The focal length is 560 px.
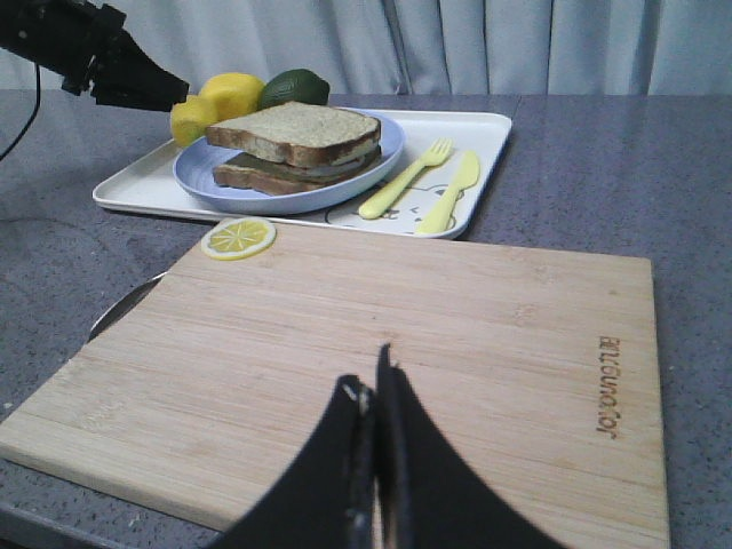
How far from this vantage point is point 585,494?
0.239m

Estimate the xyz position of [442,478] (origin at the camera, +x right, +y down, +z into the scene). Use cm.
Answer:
(1.1, 2.9, 7.5)

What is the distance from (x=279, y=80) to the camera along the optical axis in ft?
2.125

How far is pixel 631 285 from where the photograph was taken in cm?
34.9

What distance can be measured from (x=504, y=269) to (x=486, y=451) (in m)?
0.147

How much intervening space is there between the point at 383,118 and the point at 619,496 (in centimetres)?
44.7

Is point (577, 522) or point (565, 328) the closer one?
point (577, 522)

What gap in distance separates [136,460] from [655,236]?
0.378 metres

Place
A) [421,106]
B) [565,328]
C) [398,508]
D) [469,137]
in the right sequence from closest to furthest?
[398,508] → [565,328] → [469,137] → [421,106]

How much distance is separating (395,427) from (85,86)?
1.790 ft

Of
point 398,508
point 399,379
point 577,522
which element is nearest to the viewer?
point 398,508

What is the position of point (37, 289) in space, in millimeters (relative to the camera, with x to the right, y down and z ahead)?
(-257, 23, 450)

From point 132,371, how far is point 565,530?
9.64 inches

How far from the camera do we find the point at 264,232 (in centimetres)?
44.7

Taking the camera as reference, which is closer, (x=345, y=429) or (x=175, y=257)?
(x=345, y=429)

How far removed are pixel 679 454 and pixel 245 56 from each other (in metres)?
0.738

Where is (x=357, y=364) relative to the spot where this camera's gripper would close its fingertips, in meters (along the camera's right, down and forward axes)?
(-0.006, 0.026, 0.202)

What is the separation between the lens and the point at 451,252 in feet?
1.317

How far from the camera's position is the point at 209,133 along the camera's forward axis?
529 millimetres

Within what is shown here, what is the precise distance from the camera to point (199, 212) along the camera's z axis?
1.657 feet

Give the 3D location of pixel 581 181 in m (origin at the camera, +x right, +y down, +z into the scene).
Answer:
(0.196, -0.072, 0.506)

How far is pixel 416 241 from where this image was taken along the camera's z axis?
1.367 feet

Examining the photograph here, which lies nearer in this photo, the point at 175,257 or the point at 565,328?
the point at 565,328

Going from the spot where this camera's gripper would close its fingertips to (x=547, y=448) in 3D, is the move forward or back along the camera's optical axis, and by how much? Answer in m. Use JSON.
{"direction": "forward", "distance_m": 0.142}

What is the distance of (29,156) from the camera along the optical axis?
27.97 inches

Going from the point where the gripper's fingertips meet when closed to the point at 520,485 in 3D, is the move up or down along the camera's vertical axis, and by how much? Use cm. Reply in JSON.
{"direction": "down", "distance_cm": 6.5}

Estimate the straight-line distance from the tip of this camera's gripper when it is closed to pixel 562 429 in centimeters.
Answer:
18.2
